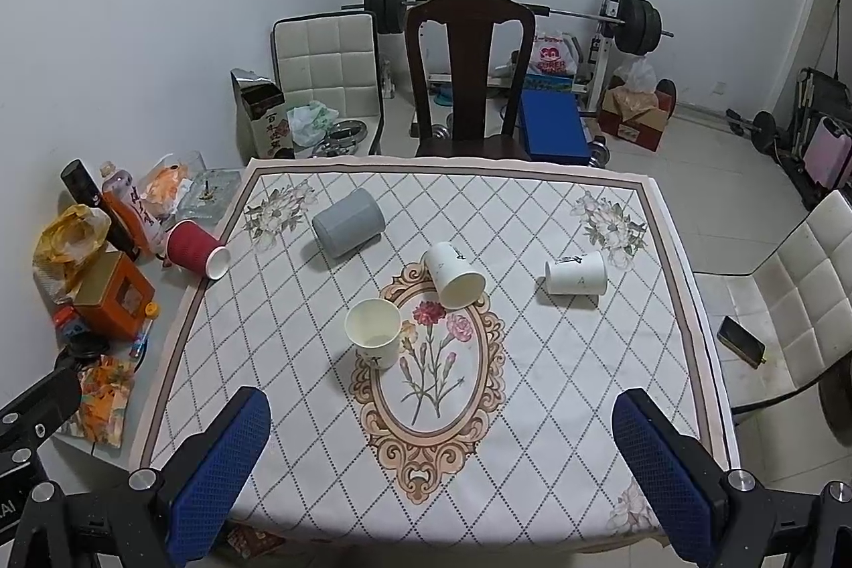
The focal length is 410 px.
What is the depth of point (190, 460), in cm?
7.6
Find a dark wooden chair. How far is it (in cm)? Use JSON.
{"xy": [471, 79], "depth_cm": 127.5}
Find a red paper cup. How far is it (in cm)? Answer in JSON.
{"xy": [194, 248], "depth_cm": 62.3}
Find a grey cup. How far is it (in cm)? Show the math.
Position in the image: (347, 224)
Edges: (334, 202), (361, 248)
Span in pixels = sqrt((361 - 334)**2 + (248 - 202)**2) = 53 px
True span ~ 8.8 cm
Distance = focal length * true span / span in pixels = 410 * 8.8 / 53 = 68.1 cm
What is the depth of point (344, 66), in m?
1.357
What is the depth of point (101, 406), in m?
0.470
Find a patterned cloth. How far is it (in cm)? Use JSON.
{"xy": [283, 352], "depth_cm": 58.0}
